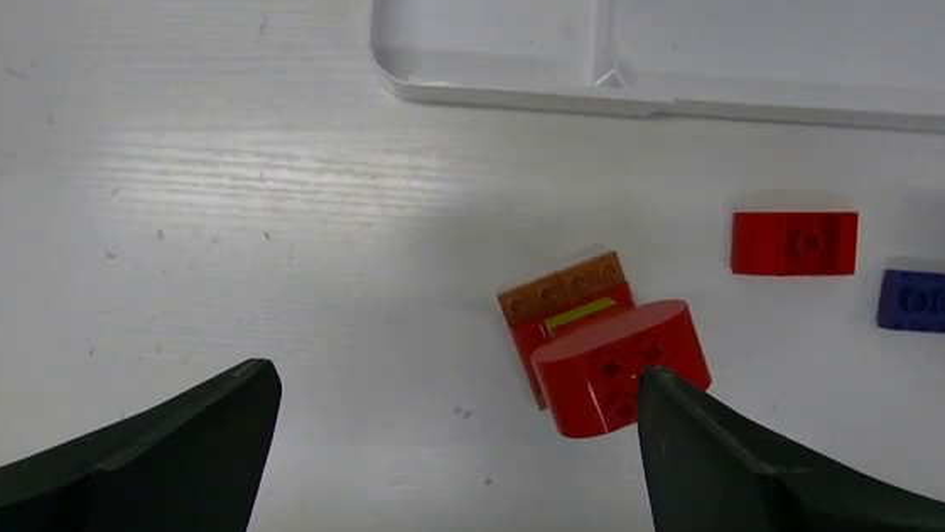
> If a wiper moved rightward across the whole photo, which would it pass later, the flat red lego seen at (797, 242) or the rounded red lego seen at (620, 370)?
the flat red lego
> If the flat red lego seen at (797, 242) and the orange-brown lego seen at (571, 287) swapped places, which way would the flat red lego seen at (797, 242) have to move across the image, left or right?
left
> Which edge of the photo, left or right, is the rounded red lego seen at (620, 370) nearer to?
right
